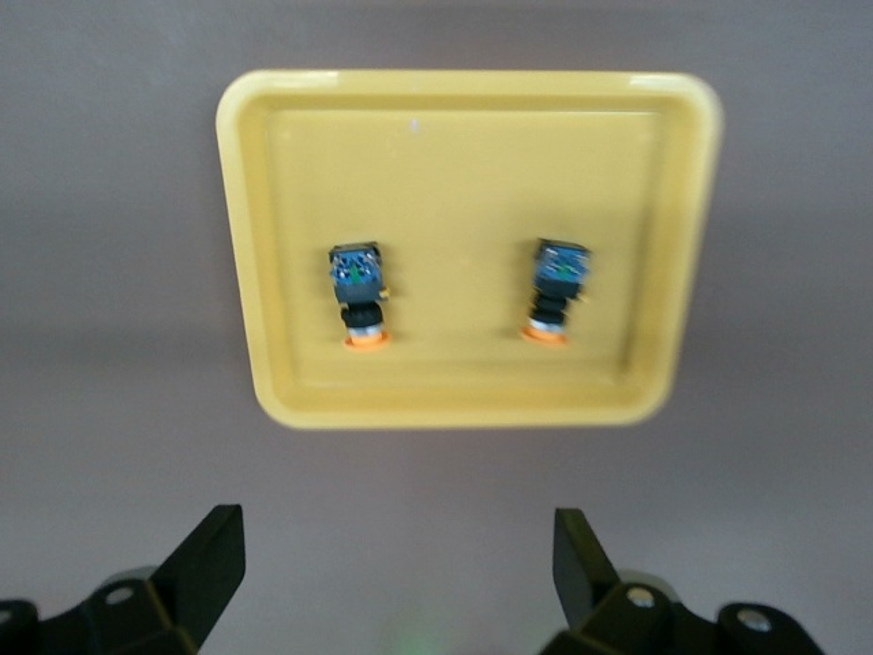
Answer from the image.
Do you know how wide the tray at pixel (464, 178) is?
Approximately 33.9 centimetres.

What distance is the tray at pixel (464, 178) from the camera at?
Looks like 38.7 centimetres.

